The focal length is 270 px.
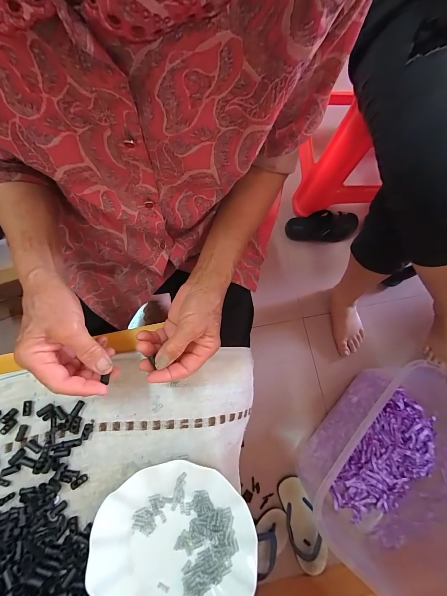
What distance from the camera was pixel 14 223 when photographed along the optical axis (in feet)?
1.05

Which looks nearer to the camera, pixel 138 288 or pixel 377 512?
pixel 138 288

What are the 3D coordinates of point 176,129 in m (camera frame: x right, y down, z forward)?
(-0.044, -0.157, 0.254)

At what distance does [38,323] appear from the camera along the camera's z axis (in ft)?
0.87

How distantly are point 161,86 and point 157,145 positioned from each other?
0.200 feet

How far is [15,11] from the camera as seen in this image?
14.5 centimetres

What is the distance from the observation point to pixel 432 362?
25.17 inches

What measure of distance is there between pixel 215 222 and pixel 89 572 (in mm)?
437

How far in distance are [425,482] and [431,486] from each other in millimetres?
26

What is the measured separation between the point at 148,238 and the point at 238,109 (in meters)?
0.21

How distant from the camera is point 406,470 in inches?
29.28

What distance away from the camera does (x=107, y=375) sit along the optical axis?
0.29 metres

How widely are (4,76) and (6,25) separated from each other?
78 millimetres

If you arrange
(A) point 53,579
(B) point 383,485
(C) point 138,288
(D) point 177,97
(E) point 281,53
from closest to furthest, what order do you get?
(E) point 281,53 → (D) point 177,97 → (A) point 53,579 → (C) point 138,288 → (B) point 383,485

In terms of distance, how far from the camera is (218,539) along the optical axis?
31.6 centimetres

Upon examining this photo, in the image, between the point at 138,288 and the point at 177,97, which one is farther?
the point at 138,288

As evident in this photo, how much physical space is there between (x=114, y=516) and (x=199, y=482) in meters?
0.10

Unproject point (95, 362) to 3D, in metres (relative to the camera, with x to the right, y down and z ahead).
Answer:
(-0.135, 0.068, 0.287)

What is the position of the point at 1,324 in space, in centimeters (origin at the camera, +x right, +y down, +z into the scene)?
(-69.8, 8.4, 85.3)

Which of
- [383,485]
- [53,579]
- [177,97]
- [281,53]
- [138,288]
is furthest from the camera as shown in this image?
[383,485]

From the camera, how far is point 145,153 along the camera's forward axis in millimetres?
275

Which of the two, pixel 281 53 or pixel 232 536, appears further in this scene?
pixel 232 536

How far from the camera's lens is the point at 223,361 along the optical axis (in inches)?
15.80
